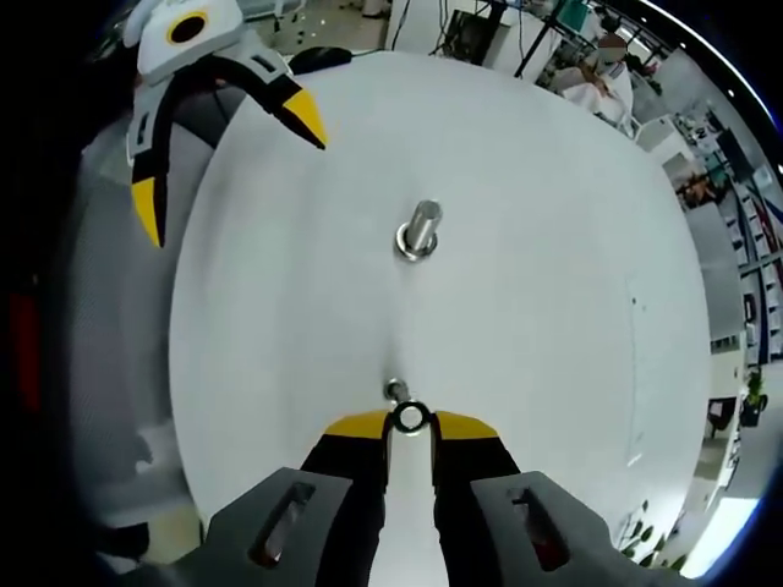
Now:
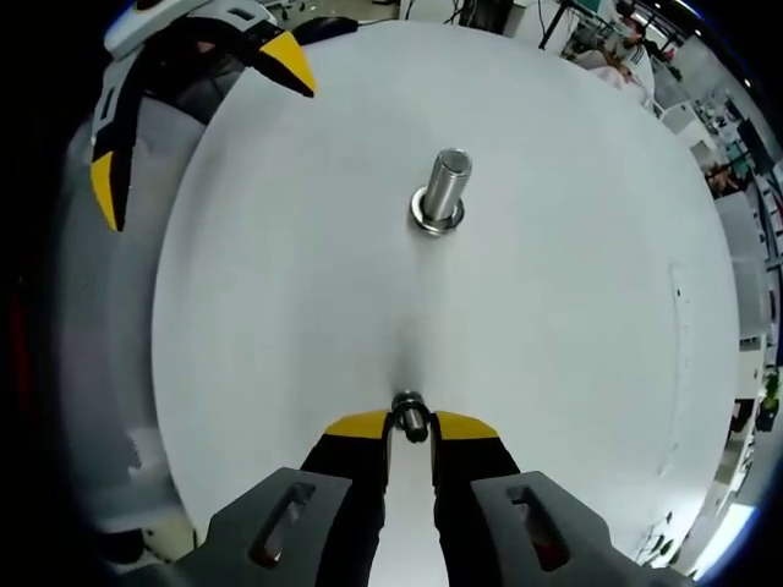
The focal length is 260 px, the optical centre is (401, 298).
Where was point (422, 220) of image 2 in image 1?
[405, 249]
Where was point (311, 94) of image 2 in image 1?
[323, 147]
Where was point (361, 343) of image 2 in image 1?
[356, 348]
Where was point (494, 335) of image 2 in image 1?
[463, 342]
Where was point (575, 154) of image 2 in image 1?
[541, 185]
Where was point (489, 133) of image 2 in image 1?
[464, 171]
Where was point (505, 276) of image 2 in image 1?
[472, 295]
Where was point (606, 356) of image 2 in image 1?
[564, 360]
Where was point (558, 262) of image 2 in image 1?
[518, 282]
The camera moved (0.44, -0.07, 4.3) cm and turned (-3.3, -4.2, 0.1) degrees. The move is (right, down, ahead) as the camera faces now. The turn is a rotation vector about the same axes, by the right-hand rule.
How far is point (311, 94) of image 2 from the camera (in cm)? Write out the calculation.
Same point in image 1: (323, 147)
Lens distortion: too large to triangulate
Depth by eye ≈ 10.8 cm
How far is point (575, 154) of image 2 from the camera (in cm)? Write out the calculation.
Same point in image 1: (541, 185)
Lens distortion: too large to triangulate
Depth by eye ≈ 20.2 cm
